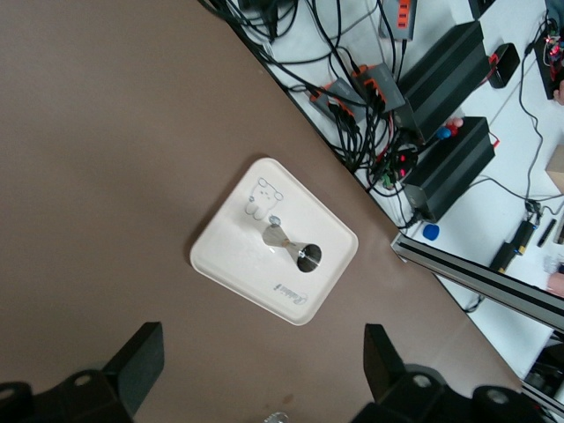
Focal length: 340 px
The tray at pixel (x=229, y=251) or point (x=525, y=325): which one is nearer the camera?
tray at pixel (x=229, y=251)

Can you measure point (x=162, y=68) to the tray at pixel (x=229, y=251) (mm)?
293

Next: point (x=402, y=53) or point (x=228, y=26), which is closer to the camera?
point (x=228, y=26)

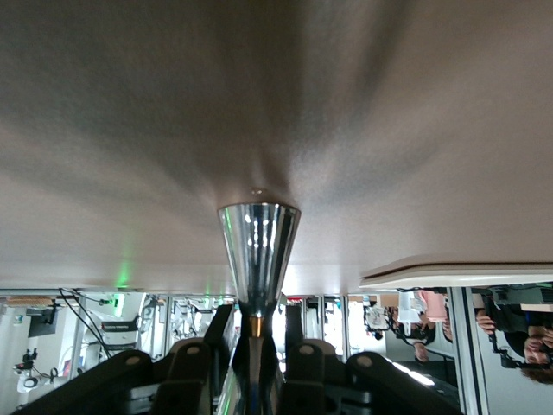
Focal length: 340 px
The table at pixel (x=276, y=104) or the shiny metal cone at pixel (x=258, y=251): which one is nearer the camera?
table

Can you measure the shiny metal cone at pixel (x=258, y=251) to point (x=327, y=354) (mm)?
48

Next: point (x=126, y=121) or point (x=380, y=191), which is closer to the camera?
point (x=126, y=121)

